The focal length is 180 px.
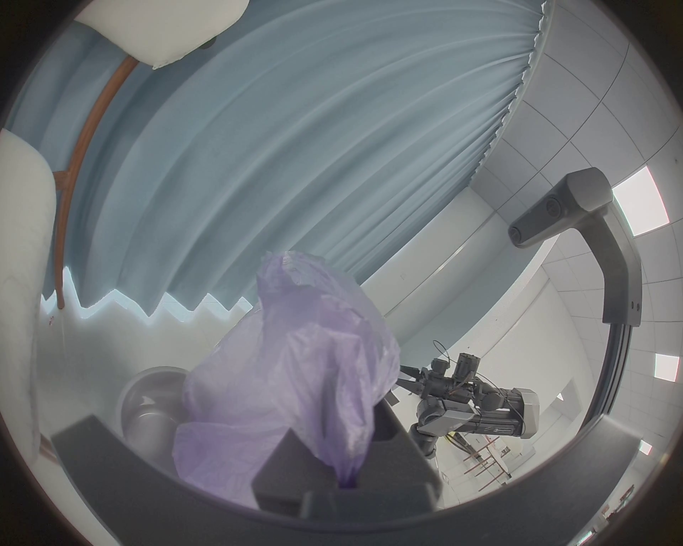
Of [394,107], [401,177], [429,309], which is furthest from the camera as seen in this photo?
[429,309]

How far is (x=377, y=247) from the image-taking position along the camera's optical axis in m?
1.70

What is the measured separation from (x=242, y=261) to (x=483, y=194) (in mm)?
3215

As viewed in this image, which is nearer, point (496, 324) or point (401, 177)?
point (401, 177)

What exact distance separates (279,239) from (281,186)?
0.819ft

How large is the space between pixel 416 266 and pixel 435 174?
1541 mm

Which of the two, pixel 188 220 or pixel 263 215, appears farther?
pixel 263 215

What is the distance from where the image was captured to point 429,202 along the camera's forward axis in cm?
165.1

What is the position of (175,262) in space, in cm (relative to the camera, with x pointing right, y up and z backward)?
(-43.5, 2.8, -37.8)

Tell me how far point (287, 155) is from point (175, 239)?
1.222 feet

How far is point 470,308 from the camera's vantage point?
1.68 meters

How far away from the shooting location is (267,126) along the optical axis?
1.019 feet

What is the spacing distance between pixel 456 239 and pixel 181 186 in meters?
2.95

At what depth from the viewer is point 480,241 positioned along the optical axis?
233.1 cm

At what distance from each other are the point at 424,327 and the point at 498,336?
1.12 meters

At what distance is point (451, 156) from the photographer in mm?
1095

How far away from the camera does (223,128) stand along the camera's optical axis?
0.28 m

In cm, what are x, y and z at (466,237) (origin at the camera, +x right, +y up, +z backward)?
(184.5, 53.2, -237.7)

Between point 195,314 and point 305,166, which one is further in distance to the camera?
point 195,314

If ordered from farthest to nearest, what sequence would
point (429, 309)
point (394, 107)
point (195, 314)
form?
1. point (429, 309)
2. point (195, 314)
3. point (394, 107)

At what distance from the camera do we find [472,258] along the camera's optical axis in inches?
92.59

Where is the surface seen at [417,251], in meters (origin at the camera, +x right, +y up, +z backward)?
(1.089, 0.325, -2.536)

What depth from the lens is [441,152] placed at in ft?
3.07
